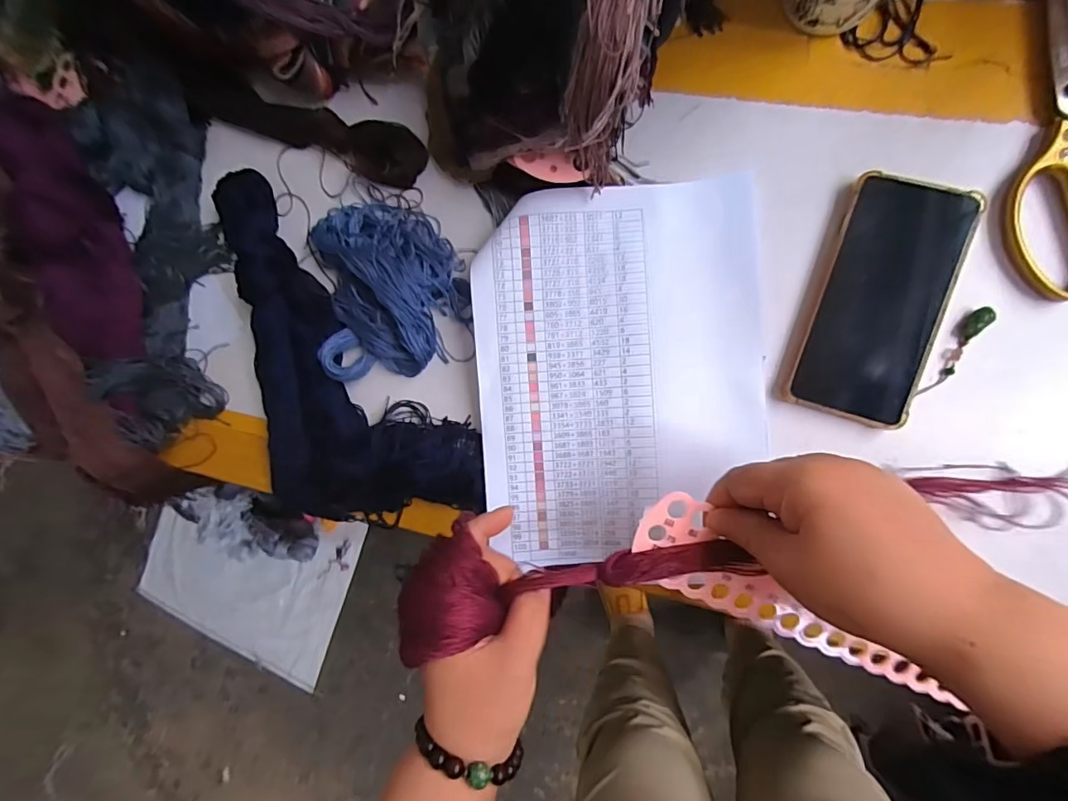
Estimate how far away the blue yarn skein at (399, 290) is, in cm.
38.8
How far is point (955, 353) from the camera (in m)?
0.33
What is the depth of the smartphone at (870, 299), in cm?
33.9
